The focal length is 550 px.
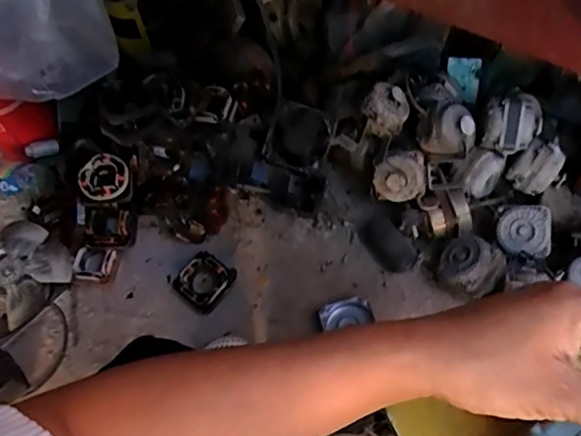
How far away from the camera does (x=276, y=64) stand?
1.070 meters

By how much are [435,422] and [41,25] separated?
473 millimetres

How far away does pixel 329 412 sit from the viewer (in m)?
0.289

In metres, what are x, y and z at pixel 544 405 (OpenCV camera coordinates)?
(0.121, 0.089, 0.262)

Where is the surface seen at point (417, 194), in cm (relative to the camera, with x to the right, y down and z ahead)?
(20.8, -3.8, 89.8)

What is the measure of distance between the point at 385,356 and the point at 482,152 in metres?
0.696

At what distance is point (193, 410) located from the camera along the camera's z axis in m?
0.284

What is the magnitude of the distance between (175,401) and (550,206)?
789mm

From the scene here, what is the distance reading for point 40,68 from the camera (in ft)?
1.792

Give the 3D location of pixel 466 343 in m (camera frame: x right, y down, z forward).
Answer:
(0.087, 0.062, 0.271)

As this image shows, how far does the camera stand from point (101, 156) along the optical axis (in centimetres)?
87.4

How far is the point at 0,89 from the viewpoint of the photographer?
54.1cm

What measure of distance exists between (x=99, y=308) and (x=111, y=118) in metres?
0.317

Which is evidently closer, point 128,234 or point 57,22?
point 57,22

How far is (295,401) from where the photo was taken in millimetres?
284

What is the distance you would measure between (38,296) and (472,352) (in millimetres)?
754

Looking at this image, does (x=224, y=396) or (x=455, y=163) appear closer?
(x=224, y=396)

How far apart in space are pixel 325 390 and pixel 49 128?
895 millimetres

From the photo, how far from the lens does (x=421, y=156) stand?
0.891m

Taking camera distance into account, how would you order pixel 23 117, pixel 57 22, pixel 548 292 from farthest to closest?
pixel 23 117
pixel 57 22
pixel 548 292

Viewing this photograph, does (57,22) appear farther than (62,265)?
No

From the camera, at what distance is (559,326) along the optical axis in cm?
26.5

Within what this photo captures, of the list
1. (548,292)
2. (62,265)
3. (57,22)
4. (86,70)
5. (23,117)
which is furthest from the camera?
(23,117)
